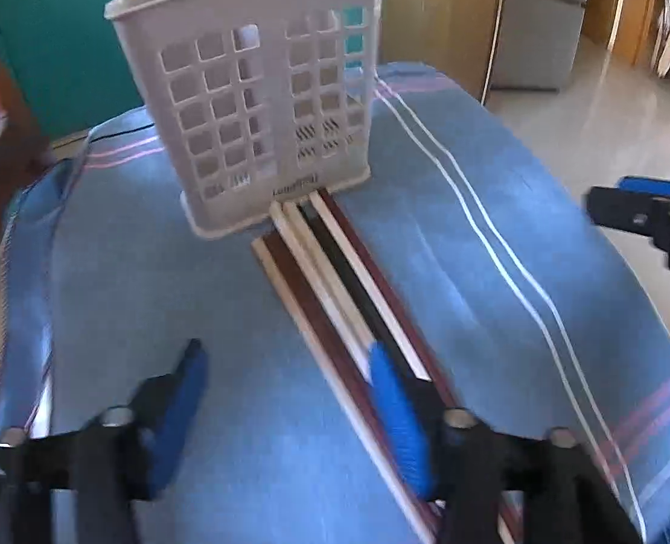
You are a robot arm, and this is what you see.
farther object (the white perforated utensil basket seen at (259, 102) | the blue striped cloth seen at (192, 301)) - The blue striped cloth
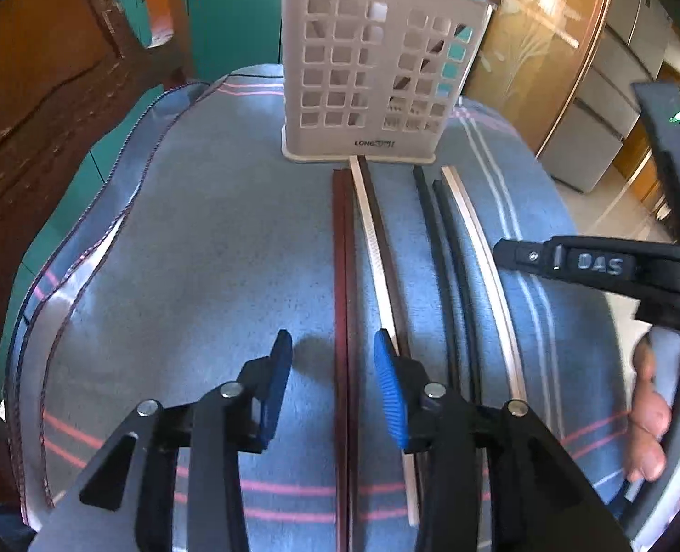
farther object (the blue striped cloth seen at (205, 256) | the spot at (468, 414)) - The blue striped cloth seen at (205, 256)
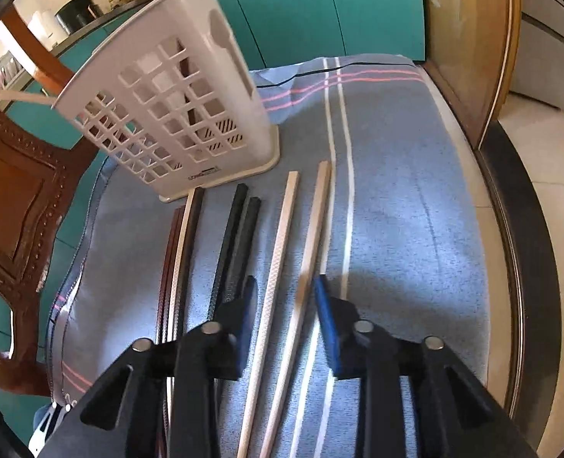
farther object (the spot at (280, 53) | the blue striped cloth seen at (400, 173)) - The spot at (280, 53)
